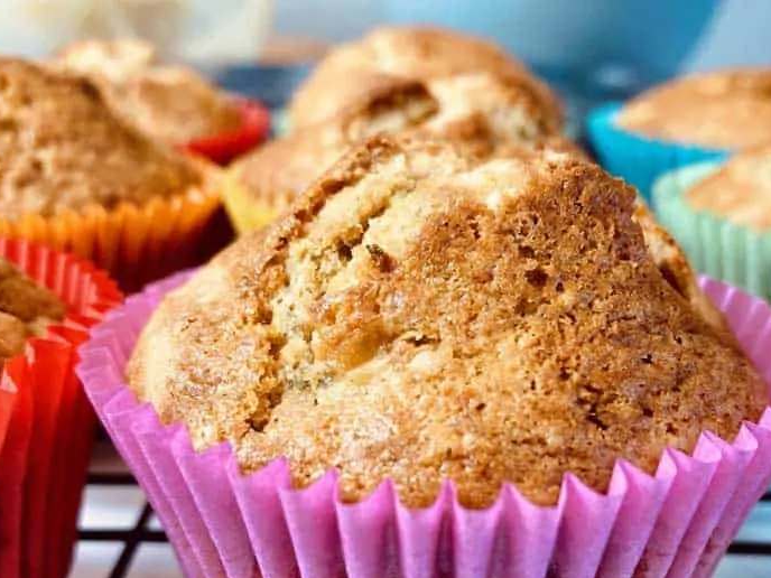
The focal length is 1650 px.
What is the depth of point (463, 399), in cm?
16.5
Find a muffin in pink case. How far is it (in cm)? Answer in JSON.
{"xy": [453, 448], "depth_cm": 16.2}
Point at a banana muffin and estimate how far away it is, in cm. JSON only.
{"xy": [445, 334], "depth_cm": 16.9}
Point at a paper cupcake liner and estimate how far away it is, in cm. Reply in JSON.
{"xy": [453, 569], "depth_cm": 16.3}
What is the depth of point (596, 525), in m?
0.160
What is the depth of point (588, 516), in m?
0.159
